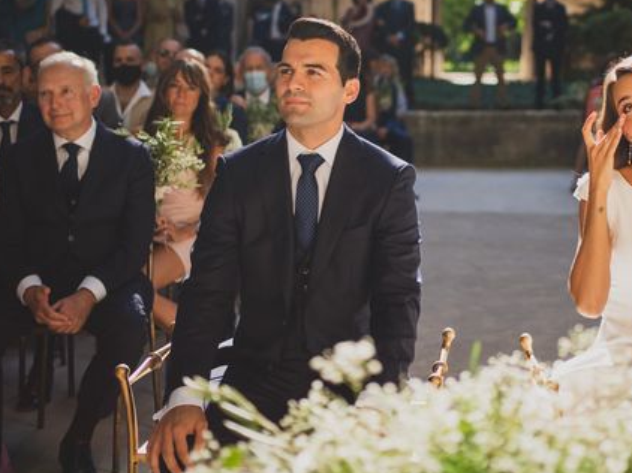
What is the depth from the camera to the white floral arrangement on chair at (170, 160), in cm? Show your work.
Opposite edges: (165, 117), (186, 187)
Actual size across the view ≈ 31.4 cm
Apparent size = √((186 - 165)² + (187 - 117)²) = 73 px
Focal length ≈ 1310 px
Depth = focal length · actual size / apparent size = 1310 · 31.4 / 73 = 563.5 cm
